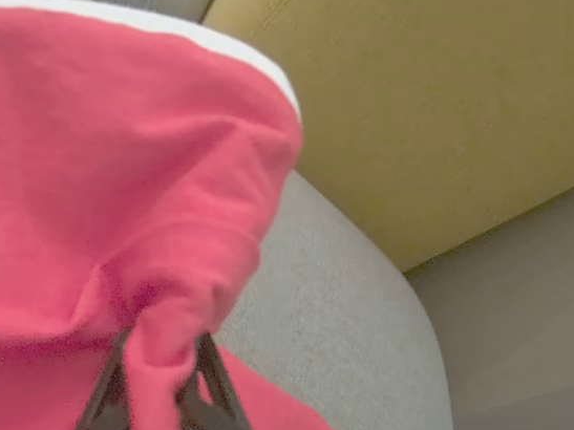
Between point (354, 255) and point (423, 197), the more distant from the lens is point (423, 197).
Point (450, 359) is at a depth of 49 centimetres.
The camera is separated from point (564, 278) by 46 centimetres.
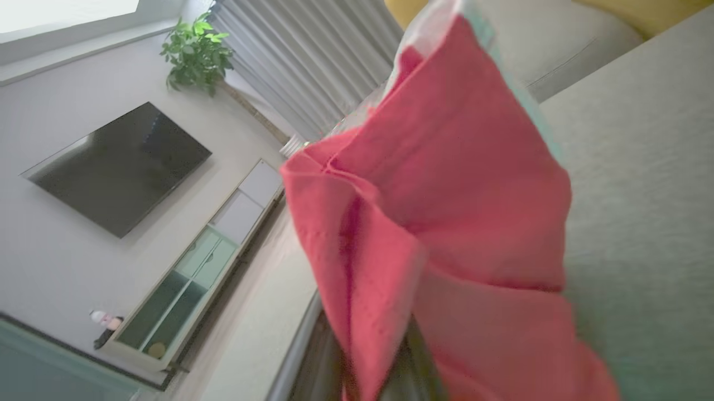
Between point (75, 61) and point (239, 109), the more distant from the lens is point (239, 109).
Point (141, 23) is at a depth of 276 centimetres.
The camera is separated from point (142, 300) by 176 centimetres.
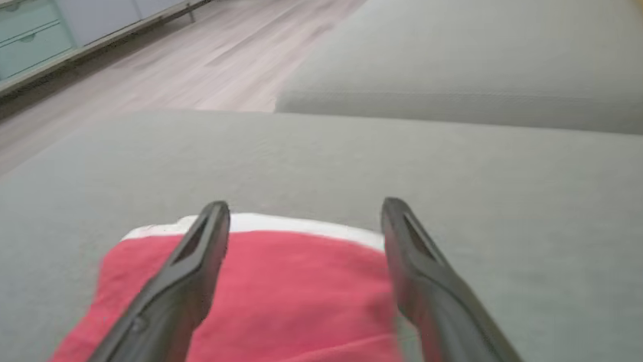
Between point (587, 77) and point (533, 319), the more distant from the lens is point (587, 77).
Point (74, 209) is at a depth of 35 centimetres.
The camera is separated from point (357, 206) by 28 centimetres.
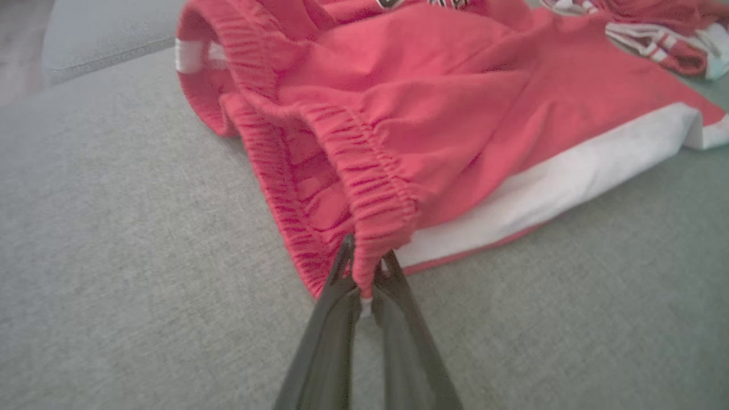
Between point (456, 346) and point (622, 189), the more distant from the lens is point (622, 189).
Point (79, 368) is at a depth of 9 centimetres.
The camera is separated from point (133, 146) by 16 centimetres.
